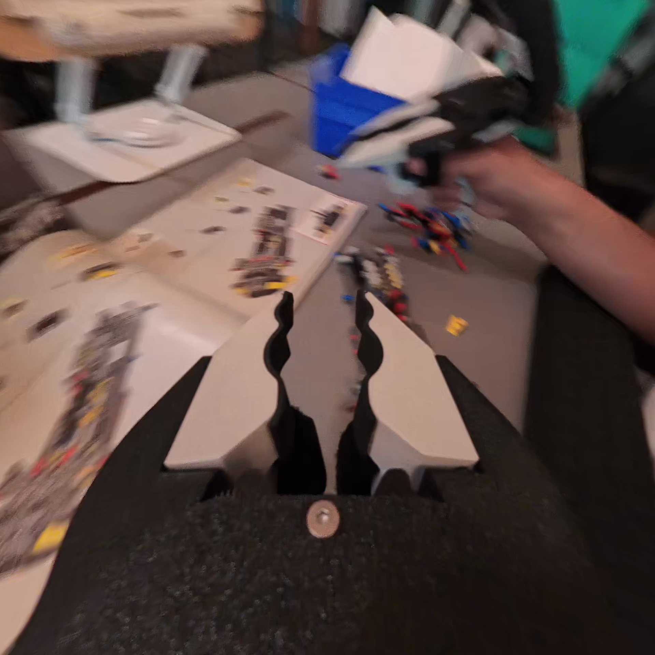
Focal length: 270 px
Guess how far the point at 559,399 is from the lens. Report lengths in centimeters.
roughly 23.8 centimeters

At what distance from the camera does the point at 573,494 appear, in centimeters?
roughly 19.2 centimeters

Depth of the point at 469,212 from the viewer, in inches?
roughly 17.2 inches

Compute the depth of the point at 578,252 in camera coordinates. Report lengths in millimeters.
roughly 290 millimeters

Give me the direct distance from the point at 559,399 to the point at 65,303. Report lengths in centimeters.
roughly 40.2 centimeters

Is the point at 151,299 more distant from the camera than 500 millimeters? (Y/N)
N

